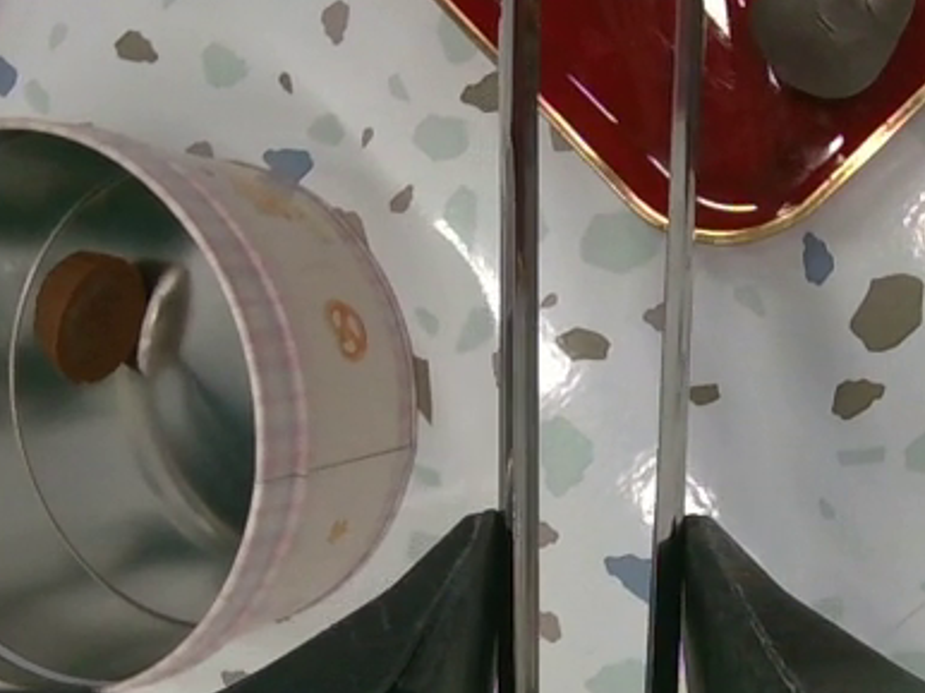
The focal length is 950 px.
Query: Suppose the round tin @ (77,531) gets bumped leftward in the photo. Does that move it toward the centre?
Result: no
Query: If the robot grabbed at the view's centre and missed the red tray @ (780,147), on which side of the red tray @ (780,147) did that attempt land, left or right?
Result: left
